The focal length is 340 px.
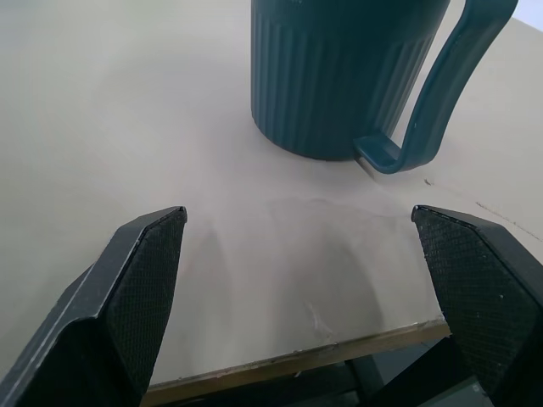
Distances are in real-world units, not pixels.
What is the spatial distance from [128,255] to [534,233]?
159 mm

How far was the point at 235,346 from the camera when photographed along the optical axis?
101mm

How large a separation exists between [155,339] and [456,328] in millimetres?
70

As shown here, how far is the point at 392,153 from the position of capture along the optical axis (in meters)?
0.15

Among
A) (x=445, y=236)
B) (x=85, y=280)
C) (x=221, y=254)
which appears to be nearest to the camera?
(x=85, y=280)

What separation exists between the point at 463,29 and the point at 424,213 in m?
0.06

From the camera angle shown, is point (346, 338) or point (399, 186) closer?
point (346, 338)

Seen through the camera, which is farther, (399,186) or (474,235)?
(399,186)

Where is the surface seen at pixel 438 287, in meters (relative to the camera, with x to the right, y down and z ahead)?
(0.045, 0.022, 0.087)

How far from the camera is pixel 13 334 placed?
100 mm

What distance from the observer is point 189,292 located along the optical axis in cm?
11.2

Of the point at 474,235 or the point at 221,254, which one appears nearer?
the point at 474,235

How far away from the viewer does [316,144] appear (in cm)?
16.1

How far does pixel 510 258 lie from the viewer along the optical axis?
0.07m

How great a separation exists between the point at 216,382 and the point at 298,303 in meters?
0.04

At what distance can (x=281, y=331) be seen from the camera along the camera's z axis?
105 mm

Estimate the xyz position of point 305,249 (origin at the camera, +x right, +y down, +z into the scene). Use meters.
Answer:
(0.014, 0.018, 0.127)

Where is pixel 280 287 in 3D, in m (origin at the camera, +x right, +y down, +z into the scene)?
(0.005, 0.029, 0.115)

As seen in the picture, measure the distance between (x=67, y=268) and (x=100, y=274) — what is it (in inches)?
2.62

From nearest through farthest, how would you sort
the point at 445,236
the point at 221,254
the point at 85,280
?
1. the point at 85,280
2. the point at 445,236
3. the point at 221,254

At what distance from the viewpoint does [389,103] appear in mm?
147

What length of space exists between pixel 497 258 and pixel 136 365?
0.07 meters

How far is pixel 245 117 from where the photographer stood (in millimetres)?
188
